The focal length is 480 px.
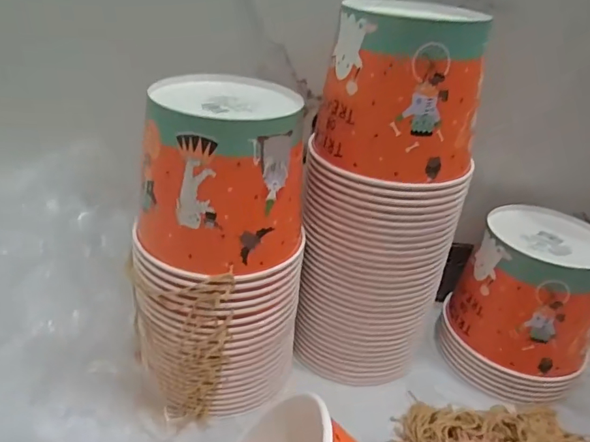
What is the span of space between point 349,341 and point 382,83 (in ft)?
0.89

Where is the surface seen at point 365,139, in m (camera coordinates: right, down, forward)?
(0.061, -0.070, 0.414)

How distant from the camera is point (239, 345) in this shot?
1.477ft

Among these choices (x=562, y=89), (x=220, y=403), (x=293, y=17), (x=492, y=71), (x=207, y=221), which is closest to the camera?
(x=207, y=221)

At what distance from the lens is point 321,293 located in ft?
1.66

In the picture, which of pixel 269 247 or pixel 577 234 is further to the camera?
pixel 577 234

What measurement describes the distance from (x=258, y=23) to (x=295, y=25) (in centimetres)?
4.0

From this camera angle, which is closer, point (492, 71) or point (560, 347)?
point (560, 347)

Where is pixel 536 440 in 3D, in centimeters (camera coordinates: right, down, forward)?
(21.1, 19.2, 42.5)

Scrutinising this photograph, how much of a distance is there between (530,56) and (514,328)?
14.22 inches

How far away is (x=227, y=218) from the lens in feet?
1.27

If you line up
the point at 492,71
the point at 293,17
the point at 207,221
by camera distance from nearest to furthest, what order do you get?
the point at 207,221 → the point at 293,17 → the point at 492,71

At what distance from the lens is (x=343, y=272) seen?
48.6cm

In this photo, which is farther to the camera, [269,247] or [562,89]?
[562,89]

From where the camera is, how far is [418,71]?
0.39 meters

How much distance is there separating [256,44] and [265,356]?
1.113 feet

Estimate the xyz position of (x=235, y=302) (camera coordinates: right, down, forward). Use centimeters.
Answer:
(-5.2, 7.1, 42.0)

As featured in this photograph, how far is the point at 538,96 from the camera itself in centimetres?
64.0

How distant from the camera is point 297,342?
0.54 metres

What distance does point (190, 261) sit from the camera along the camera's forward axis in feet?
1.33

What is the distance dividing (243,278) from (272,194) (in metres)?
0.07

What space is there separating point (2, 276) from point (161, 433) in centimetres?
21.6

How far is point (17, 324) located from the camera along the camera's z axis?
18.73 inches
